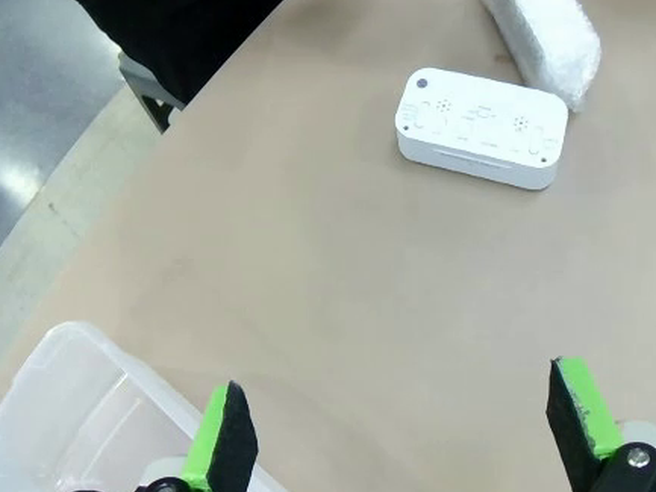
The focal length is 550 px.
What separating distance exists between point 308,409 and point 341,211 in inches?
6.66

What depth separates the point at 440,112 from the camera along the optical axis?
0.425 meters

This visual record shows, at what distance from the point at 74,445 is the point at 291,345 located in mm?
231

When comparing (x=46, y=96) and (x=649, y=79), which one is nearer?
(x=649, y=79)

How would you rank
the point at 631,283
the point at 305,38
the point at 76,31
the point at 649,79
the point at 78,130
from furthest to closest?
the point at 76,31 > the point at 78,130 > the point at 305,38 > the point at 649,79 > the point at 631,283

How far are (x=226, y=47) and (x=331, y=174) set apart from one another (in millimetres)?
308

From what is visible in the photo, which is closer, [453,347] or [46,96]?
[453,347]

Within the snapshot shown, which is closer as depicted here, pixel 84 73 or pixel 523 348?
pixel 523 348

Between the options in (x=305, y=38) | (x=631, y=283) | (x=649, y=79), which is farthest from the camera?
(x=305, y=38)

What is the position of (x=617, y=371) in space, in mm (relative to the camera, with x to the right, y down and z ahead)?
(225, 101, 380)

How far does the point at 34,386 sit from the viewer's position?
37.8 cm

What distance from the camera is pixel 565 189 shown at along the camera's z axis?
16.92 inches

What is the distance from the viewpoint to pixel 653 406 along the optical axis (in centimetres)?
36.4

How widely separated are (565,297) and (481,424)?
12.1 centimetres

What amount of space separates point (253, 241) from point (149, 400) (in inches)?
6.79

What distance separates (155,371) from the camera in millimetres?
464

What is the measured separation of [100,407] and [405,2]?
19.39 inches

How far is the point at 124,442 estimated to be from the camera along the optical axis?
1.493 feet

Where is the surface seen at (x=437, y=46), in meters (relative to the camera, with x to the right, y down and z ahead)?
(0.103, -0.193, 0.497)

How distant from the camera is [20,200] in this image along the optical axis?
5.501 feet

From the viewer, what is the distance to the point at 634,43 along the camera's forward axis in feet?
1.483

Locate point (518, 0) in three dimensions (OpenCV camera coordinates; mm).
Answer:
(157, -206, 407)

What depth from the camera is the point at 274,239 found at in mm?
476
